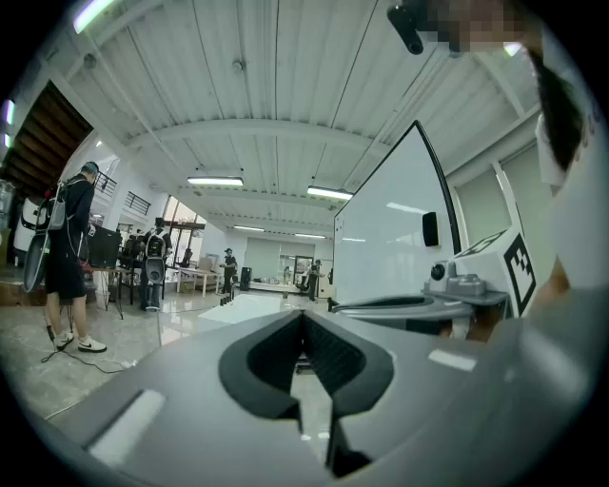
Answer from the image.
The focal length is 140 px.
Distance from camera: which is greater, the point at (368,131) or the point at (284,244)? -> The point at (284,244).
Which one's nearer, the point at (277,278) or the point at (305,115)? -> The point at (305,115).
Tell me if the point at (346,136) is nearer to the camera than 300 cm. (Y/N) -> Y.
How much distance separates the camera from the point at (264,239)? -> Roughly 449 cm.
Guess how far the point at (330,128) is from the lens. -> Roughly 138 cm.
